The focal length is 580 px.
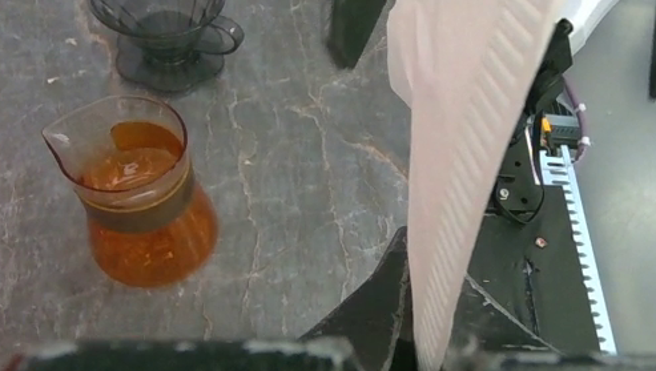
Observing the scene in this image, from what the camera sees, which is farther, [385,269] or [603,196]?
[603,196]

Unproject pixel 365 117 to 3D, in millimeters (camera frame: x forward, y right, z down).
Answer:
(550, 37, -65)

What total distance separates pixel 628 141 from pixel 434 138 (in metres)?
0.56

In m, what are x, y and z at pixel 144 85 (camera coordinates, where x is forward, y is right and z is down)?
(0.547, -0.161, -0.090)

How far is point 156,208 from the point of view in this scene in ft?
1.23

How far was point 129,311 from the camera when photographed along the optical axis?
44.3 cm

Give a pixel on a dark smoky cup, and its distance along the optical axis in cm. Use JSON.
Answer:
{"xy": [164, 11], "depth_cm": 54.8}

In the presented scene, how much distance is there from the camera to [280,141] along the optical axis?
52.8 cm

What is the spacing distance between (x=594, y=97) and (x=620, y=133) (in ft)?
0.17

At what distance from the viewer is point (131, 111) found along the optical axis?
39.7cm

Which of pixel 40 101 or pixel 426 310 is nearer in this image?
pixel 426 310

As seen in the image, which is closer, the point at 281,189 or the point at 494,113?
the point at 494,113

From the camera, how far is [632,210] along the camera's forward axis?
515mm

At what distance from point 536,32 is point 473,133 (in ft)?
0.05

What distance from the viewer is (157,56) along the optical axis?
53.9 cm

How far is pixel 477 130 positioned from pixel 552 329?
0.43 m

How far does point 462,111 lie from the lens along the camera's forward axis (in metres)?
0.07

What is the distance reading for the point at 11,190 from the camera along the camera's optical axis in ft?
1.59
